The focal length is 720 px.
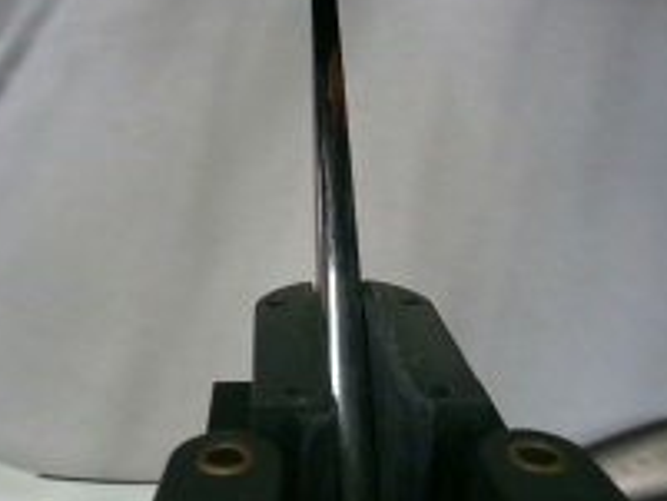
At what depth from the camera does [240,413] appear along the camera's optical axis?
0.085 m

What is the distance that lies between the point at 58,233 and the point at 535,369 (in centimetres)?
13.2

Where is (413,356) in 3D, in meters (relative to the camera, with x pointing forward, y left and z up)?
(0.088, -0.010, -0.013)

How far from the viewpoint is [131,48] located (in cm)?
23.3

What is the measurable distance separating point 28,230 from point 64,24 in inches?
3.18

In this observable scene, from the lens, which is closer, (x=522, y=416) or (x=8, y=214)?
(x=522, y=416)

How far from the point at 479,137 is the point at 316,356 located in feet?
0.464

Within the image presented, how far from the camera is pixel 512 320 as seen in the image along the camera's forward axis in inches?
7.32

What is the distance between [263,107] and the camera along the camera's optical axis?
22.1cm

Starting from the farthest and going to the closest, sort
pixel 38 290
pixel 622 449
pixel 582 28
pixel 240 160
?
1. pixel 582 28
2. pixel 240 160
3. pixel 38 290
4. pixel 622 449

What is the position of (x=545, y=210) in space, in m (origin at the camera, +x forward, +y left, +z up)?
(0.203, -0.058, 0.011)

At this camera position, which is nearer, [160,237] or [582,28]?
[160,237]

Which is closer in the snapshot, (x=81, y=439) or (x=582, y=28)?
(x=81, y=439)

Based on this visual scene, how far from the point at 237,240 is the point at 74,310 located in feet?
0.155

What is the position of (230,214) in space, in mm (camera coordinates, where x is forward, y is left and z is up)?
(202, 29, 10)

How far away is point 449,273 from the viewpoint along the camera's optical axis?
0.631 feet

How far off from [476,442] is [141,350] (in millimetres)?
123

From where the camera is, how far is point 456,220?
0.201 m

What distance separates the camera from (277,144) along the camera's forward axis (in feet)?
0.701

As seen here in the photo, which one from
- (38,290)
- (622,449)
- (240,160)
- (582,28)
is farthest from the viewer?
(582,28)

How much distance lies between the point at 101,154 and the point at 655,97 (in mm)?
165

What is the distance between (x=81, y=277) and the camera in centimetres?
19.1

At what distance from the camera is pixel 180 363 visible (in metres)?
0.179
